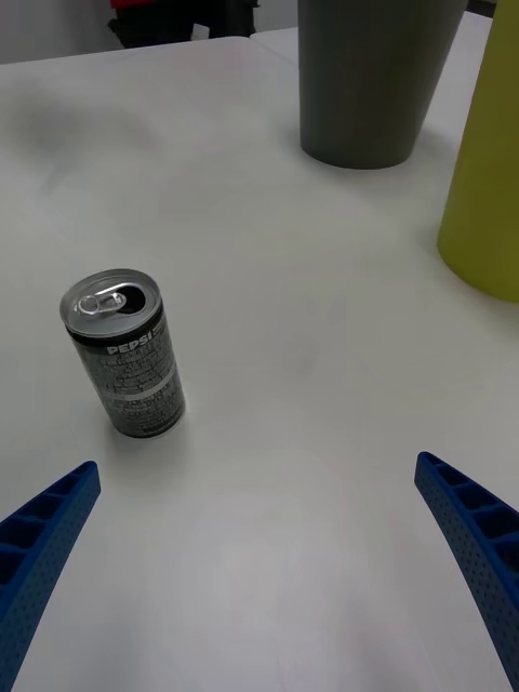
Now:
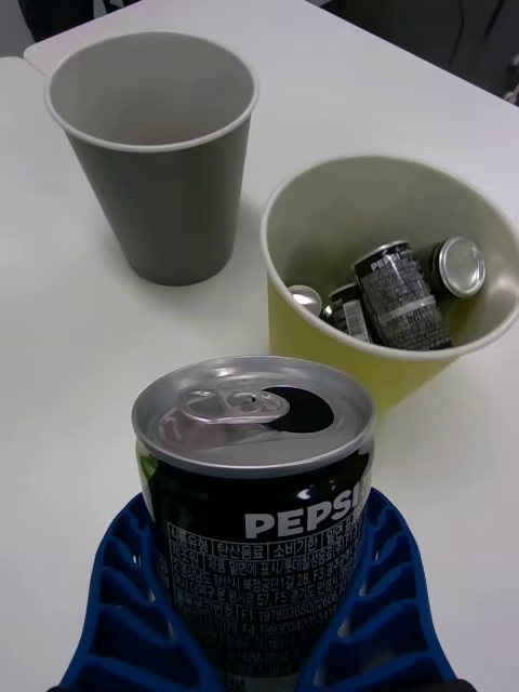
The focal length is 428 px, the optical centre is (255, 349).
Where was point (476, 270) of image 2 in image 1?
out of view
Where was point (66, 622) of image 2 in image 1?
hidden
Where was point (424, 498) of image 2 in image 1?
out of view
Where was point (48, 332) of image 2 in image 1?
[213, 174]
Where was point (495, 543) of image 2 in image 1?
out of view
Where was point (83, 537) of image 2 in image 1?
[192, 312]
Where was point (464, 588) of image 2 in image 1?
out of view
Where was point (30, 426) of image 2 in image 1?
[173, 225]
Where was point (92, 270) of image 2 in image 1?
[267, 147]
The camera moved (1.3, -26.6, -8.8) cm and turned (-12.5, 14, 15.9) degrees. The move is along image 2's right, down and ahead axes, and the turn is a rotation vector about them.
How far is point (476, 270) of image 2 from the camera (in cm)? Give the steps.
Same point in image 1: out of view, so can't triangulate
Estimated depth ~ 35.4 cm
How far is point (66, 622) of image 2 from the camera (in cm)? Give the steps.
Same point in image 1: hidden, so can't triangulate
Estimated depth ~ 38.0 cm
